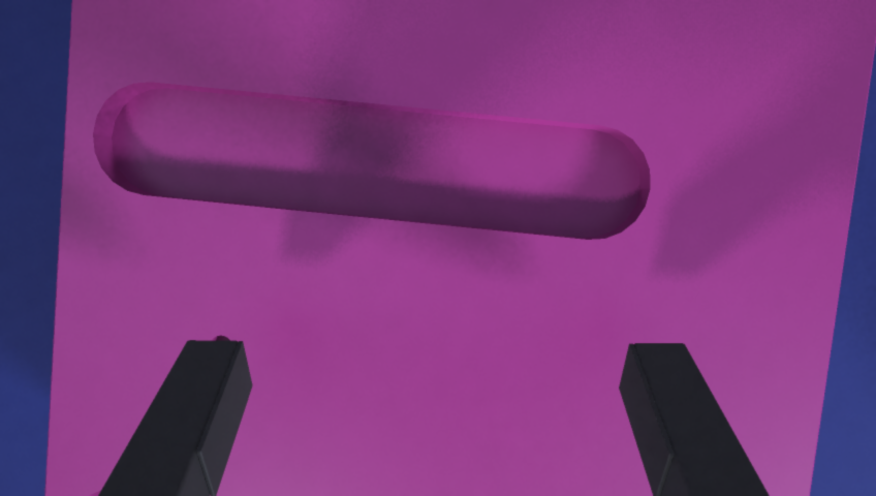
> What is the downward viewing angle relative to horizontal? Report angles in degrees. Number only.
86
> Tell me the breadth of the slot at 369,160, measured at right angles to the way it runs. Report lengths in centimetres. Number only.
2.4
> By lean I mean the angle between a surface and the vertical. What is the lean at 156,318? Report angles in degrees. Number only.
90
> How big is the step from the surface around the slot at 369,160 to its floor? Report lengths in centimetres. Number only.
0.7
